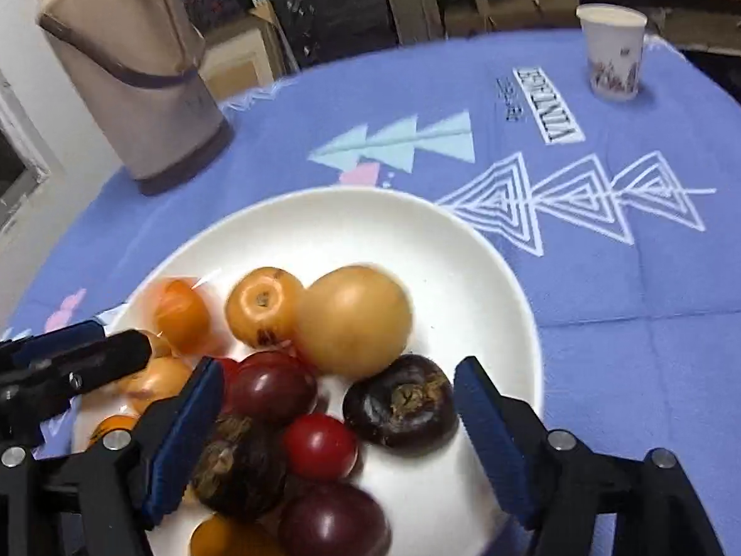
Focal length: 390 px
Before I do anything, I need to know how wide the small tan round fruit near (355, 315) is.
~0.046m
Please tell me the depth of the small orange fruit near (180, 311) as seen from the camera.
~0.198m
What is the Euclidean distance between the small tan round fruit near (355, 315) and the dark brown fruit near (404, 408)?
~0.043m
